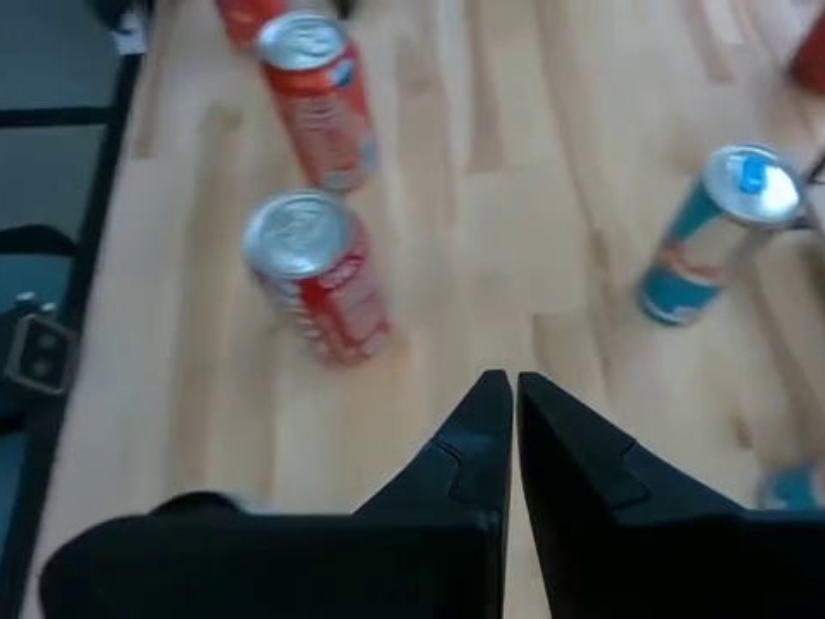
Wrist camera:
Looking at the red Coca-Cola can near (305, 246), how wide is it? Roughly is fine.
I'd put it at 57 millimeters.
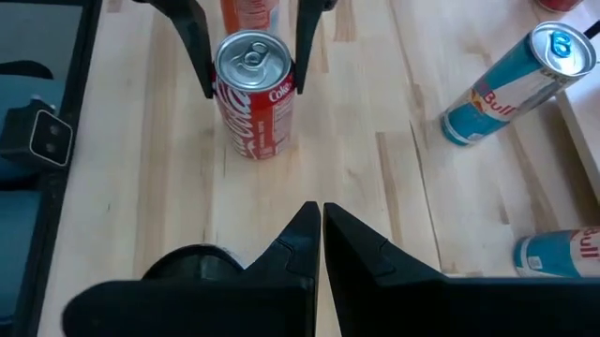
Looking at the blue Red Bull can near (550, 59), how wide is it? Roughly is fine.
I'd put it at 50 millimeters.
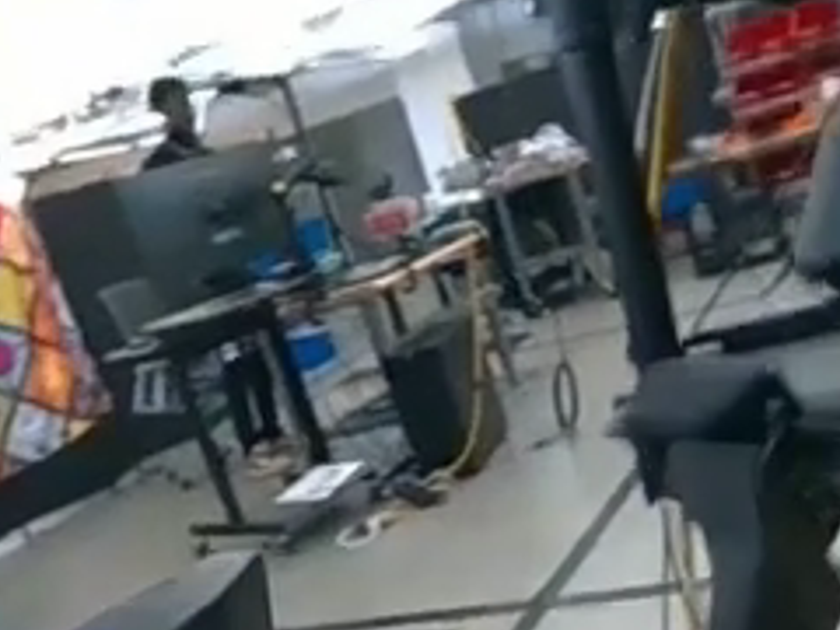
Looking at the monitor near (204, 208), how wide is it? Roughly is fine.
I'd put it at 543 millimeters.
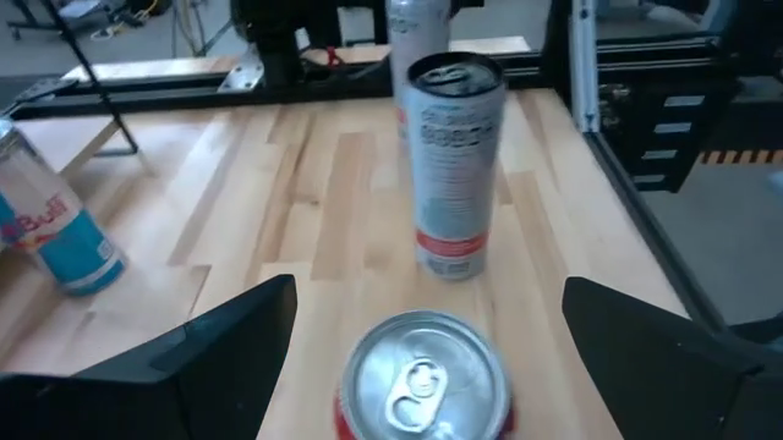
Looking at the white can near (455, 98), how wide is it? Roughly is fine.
I'd put it at 49 millimeters.
